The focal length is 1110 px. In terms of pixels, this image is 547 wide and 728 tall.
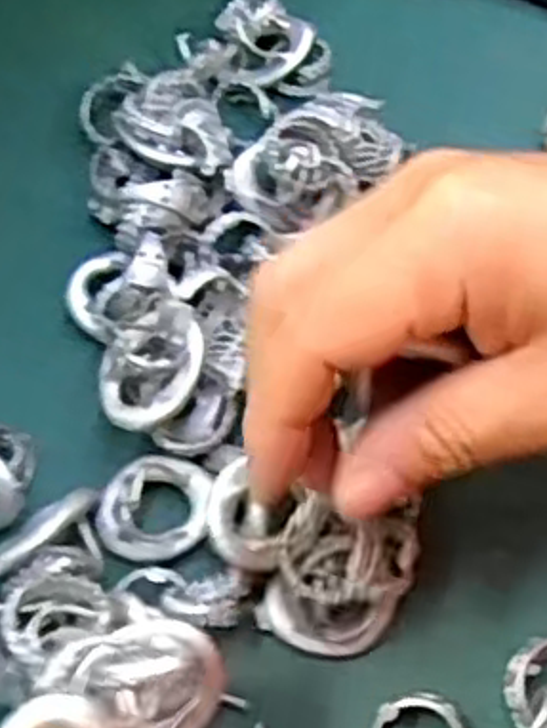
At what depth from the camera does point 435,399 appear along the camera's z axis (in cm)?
23.8

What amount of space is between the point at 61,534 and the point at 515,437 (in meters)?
0.131

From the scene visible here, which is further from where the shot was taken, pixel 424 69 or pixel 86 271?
pixel 424 69

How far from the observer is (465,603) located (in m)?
0.310

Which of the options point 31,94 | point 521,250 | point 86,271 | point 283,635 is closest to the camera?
point 521,250

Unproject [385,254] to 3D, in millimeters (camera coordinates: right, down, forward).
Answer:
(22, -22, 218)

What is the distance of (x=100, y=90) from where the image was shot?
1.190 ft

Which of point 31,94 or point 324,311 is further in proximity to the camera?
point 31,94

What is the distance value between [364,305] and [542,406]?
4.3 centimetres

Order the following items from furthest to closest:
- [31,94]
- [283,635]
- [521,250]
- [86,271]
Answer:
1. [31,94]
2. [86,271]
3. [283,635]
4. [521,250]

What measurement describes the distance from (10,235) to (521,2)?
0.195m

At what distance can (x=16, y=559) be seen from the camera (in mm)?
293

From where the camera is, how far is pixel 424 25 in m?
0.395

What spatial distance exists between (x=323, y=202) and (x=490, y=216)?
0.125m

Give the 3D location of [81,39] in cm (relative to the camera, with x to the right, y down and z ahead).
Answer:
(-6.7, -11.3, 38.4)

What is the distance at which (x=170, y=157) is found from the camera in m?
0.334

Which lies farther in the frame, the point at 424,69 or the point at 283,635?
the point at 424,69

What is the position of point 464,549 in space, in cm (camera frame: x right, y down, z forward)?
(5.4, 5.2, 31.3)

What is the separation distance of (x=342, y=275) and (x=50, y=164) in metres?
0.173

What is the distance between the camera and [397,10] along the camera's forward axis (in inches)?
15.58

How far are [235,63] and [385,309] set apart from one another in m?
0.181

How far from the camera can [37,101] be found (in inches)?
14.84

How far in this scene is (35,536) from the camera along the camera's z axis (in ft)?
0.976
